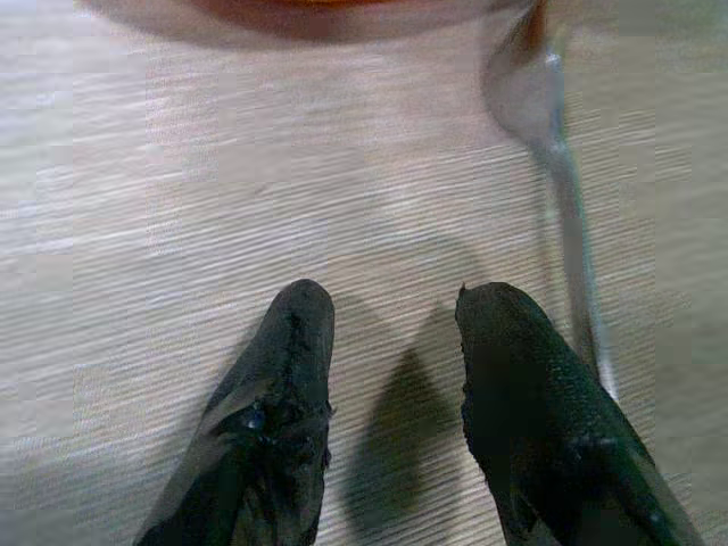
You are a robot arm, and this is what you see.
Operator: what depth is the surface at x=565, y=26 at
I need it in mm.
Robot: 150 millimeters, roughly.
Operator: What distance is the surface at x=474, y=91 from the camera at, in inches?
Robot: That's 5.4 inches.
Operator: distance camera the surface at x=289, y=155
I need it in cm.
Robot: 12.2 centimeters from the camera.
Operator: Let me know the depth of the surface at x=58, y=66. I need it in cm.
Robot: Roughly 12.2 centimeters from the viewpoint.
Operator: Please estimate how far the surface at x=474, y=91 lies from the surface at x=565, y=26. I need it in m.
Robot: Approximately 0.045 meters.
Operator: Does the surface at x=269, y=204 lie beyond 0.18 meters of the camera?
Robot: no
